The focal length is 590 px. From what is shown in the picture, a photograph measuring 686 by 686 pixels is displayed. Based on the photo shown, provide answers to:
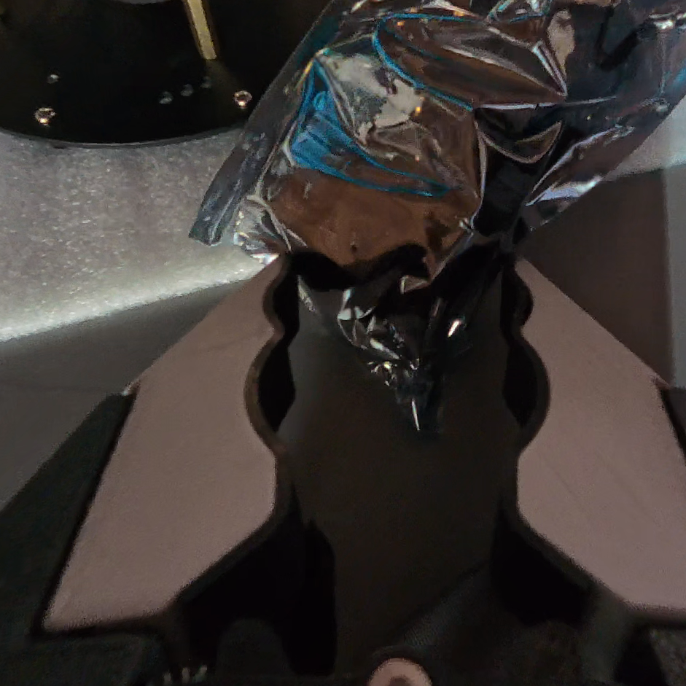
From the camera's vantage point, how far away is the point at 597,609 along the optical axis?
0.063 meters

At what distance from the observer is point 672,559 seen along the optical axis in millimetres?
64

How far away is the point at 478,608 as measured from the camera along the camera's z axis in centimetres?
13.2

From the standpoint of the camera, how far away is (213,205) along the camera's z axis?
0.156 meters

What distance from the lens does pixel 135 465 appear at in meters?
0.083

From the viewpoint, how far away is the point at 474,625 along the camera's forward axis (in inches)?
5.13

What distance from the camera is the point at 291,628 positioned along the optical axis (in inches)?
5.18
